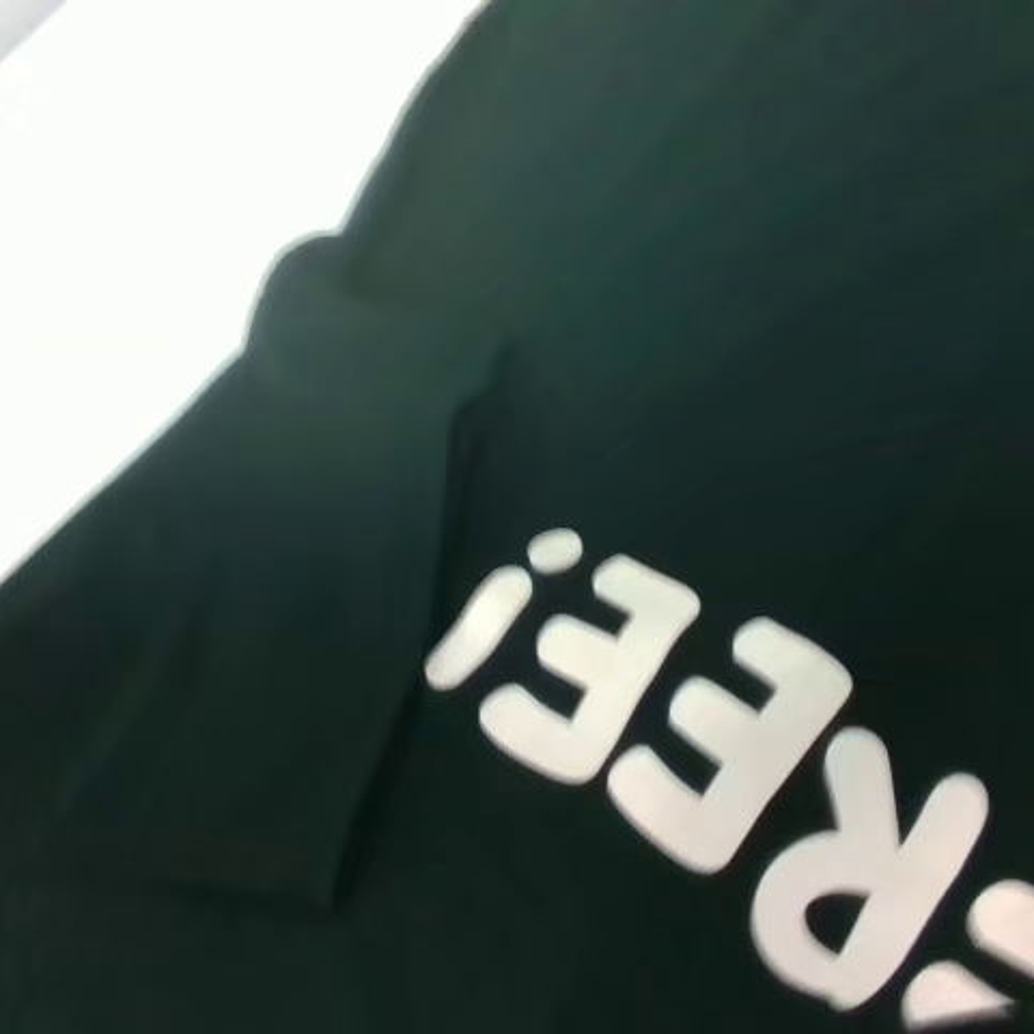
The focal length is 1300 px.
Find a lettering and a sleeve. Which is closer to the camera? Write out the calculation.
Lettering: pixel (757, 752), depth ≈ 28.5 cm
Sleeve: pixel (306, 625), depth ≈ 35.1 cm
Compare the depths: 28.5 < 35.1
Answer: lettering
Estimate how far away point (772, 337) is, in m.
0.35
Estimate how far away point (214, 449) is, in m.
0.41
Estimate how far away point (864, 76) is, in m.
0.40
